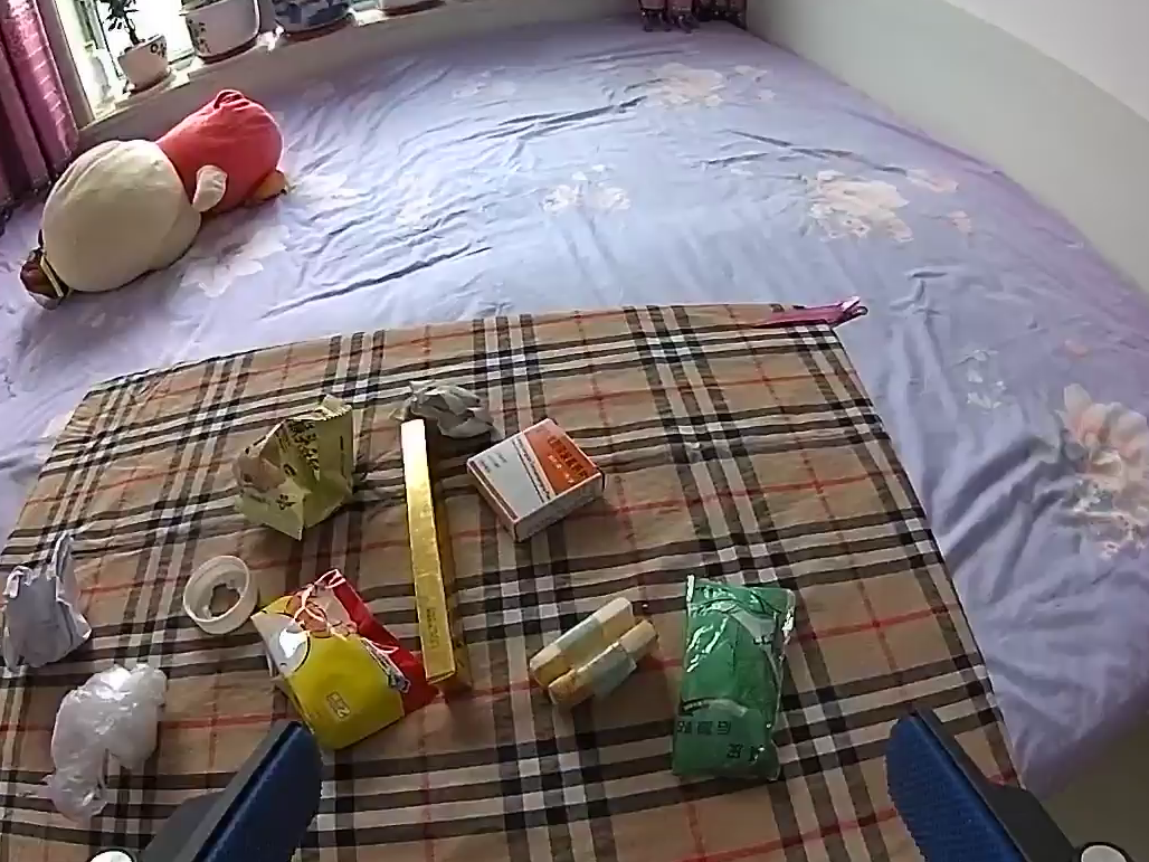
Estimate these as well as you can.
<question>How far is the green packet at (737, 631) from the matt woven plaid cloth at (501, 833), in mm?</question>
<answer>126mm.</answer>
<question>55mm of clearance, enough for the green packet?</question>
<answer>Yep.</answer>
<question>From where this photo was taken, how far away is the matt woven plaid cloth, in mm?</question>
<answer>242mm.</answer>
